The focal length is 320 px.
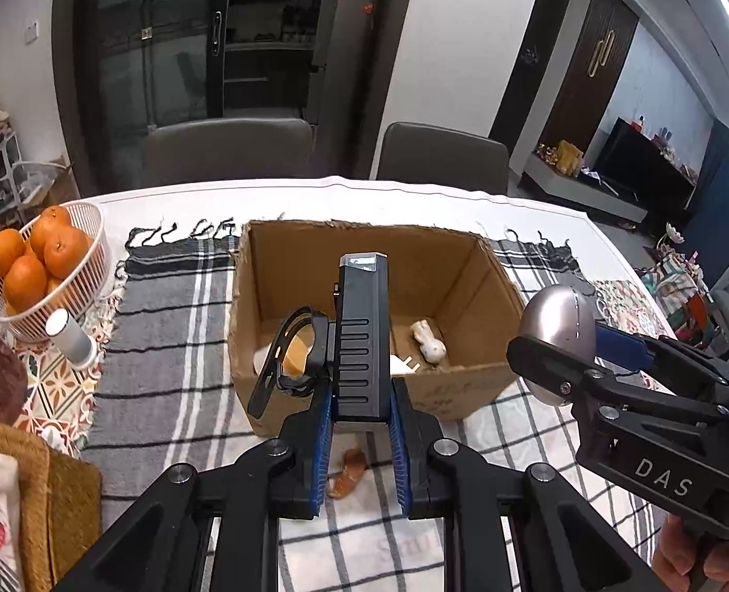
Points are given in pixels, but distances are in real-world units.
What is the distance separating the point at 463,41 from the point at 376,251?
4.549 feet

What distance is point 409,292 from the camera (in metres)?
0.369

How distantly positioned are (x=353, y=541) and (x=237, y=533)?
0.264 metres

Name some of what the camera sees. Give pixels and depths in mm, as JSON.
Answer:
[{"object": "white figurine", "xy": [429, 346], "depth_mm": 357}]

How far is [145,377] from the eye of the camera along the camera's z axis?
296 mm

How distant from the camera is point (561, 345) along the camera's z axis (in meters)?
0.129

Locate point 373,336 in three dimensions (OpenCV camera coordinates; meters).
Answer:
(0.003, 0.015, 0.115)

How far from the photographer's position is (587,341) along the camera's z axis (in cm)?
13.4

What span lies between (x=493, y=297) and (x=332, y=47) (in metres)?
1.507

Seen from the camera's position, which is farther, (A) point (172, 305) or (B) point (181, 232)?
(B) point (181, 232)

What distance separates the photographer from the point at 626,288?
24.25 inches

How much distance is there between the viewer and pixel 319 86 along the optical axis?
1.347 meters

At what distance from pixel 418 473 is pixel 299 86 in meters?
3.434

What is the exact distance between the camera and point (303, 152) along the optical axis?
0.597m

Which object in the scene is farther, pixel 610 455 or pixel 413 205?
pixel 413 205

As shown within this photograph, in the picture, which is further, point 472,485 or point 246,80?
point 246,80

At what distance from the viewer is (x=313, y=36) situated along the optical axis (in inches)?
91.91

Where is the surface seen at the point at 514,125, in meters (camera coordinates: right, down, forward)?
(1.489, -1.707, 2.600)
